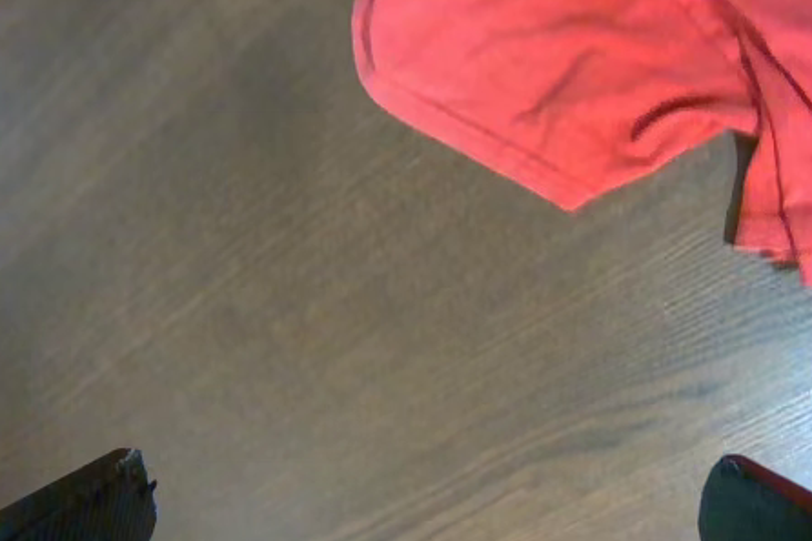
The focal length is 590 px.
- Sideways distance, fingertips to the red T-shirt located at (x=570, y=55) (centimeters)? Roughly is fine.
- 7 cm right.
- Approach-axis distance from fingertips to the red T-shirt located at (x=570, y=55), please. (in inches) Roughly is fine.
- Approx. 9 in.
